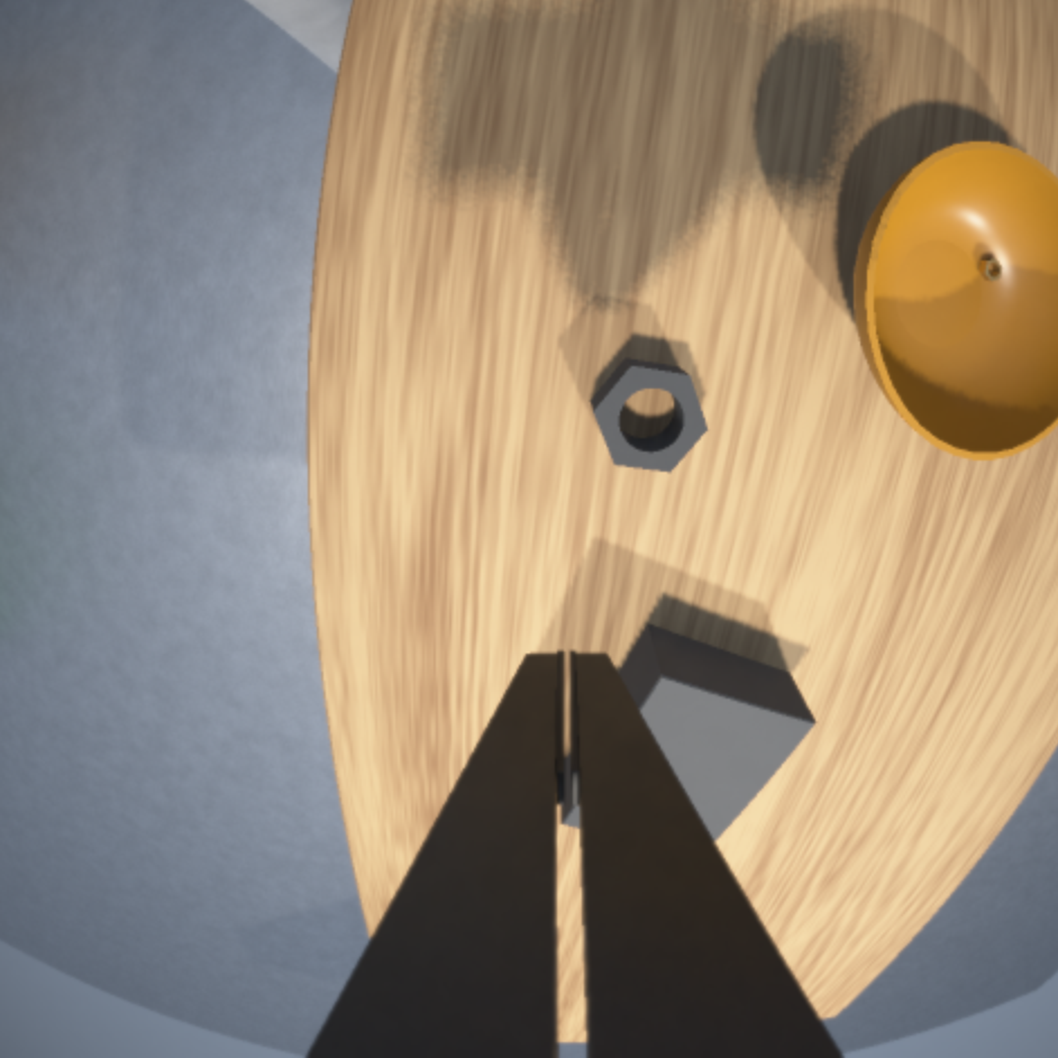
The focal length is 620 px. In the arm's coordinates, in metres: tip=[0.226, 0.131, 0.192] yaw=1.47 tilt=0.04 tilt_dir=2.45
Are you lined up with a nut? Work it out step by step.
Nut: pixel (670, 436)
Where the gripper would land: (558, 463)
Offset right in the picture ≈ 0.044 m
Offset up in the picture ≈ 0.015 m
Picture right, in the arm's axes = (cos(yaw), sin(yaw)) = (cos(1.47), sin(1.47)) = (0.101, 0.995)
Picture up, in the arm's axes = (-sin(yaw), cos(yaw)) = (-0.995, 0.101)
Move = offset right × picture right + offset up × picture up = 0.044 × (0.101, 0.995) + 0.015 × (-0.995, 0.101) = (-0.010, 0.045) m
New position = tip + move = (0.226, 0.131) + (-0.010, 0.045) = (0.216, 0.176) m
Distance to move = √((-0.010)² + 0.045²) = 0.046 m
Lined up (within 0.02 m)? 0.046 ≥ 0.02, so no
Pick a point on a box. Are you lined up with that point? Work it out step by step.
Box: pixel (710, 722)
Where the gripper would land: (558, 463)
Offset right in the picture ≈ 0.066 m
Offset up in the picture ≈ -0.105 m
Picture right, in the arm's axes = (cos(yaw), sin(yaw)) = (cos(1.47), sin(1.47)) = (0.101, 0.995)
Picture up, in the arm's axes = (-sin(yaw), cos(yaw)) = (-0.995, 0.101)
Move = offset right × picture right + offset up × picture up = 0.066 × (0.101, 0.995) + (-0.105) × (-0.995, 0.101) = (0.111, 0.055) m
New position = tip + move = (0.226, 0.131) + (0.111, 0.055) = (0.337, 0.186) m
Distance to move = √(0.111² + 0.055²) = 0.124 m
Lined up (within 0.02 m)? 0.124 ≥ 0.02, so no
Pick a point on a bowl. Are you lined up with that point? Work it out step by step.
Bowl: pixel (967, 324)
Where the gripper would land: (558, 463)
Offset right in the picture ≈ 0.182 m
Offset up in the picture ≈ 0.071 m
Picture right, in the arm's axes = (cos(yaw), sin(yaw)) = (cos(1.47), sin(1.47)) = (0.101, 0.995)
Picture up, in the arm's axes = (-sin(yaw), cos(yaw)) = (-0.995, 0.101)
Move = offset right × picture right + offset up × picture up = 0.182 × (0.101, 0.995) + 0.071 × (-0.995, 0.101) = (-0.052, 0.188) m
New position = tip + move = (0.226, 0.131) + (-0.052, 0.188) = (0.174, 0.319) m
Distance to move = √((-0.052)² + 0.188²) = 0.195 m
Lined up (within 0.02 m)? 0.195 ≥ 0.02, so no
